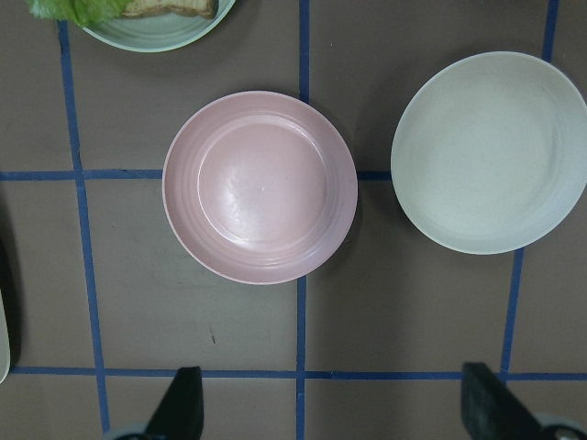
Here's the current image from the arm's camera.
how far is the cream-white plate @ (490, 151) from pixel (260, 100) in real life
It may not be in the frame, in which case answer unknown. -> Approximately 0.242 meters.
What distance is the pink plate @ (259, 186) from the camera at? It may not be in the frame, in which case answer unknown. -> Approximately 0.458 meters.
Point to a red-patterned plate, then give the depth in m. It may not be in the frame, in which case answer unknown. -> unknown
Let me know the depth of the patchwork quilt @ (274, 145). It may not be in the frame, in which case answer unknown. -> unknown
